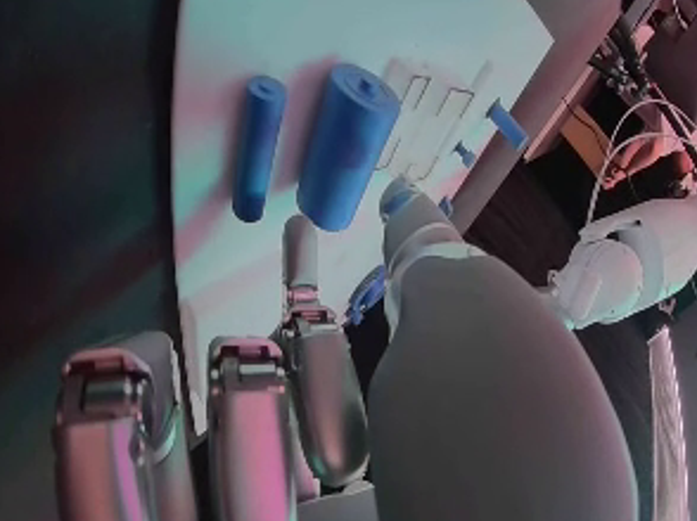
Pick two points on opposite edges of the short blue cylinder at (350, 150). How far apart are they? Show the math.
Actual span: about 3.0 cm
Edge pixels: (312, 138), (378, 160)
Apparent span = sqrt((378 - 312)^2 + (160 - 138)^2) = 70 px
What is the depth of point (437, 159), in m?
0.265
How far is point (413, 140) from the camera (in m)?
0.192
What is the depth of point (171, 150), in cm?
9.6
